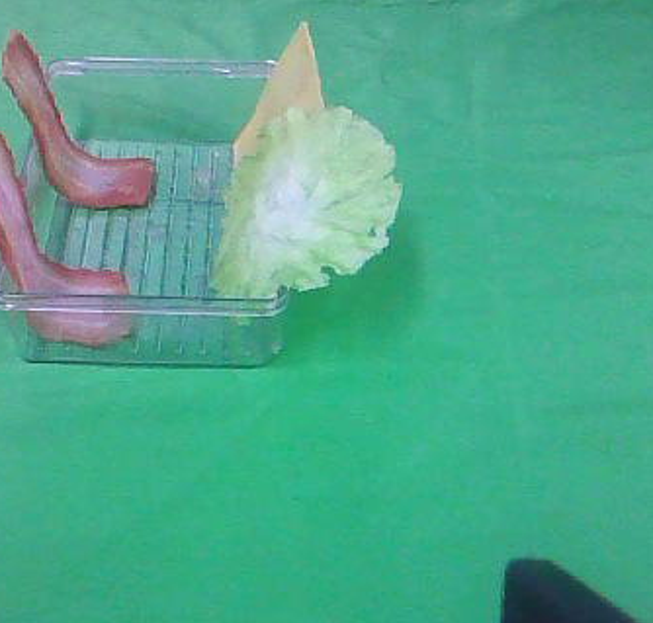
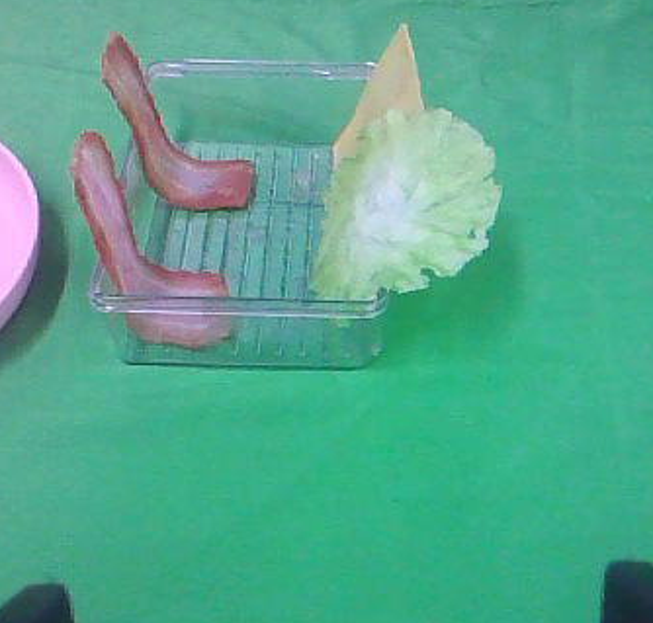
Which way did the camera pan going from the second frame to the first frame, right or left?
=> right
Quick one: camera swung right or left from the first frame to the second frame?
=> left
